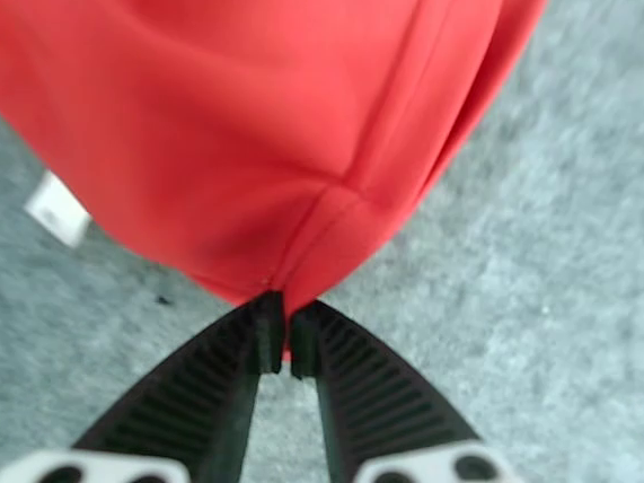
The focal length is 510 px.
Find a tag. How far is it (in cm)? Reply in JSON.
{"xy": [55, 210], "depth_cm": 13.4}
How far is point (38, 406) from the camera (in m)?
0.139
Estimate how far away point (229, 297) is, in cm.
12.7
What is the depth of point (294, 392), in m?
0.139
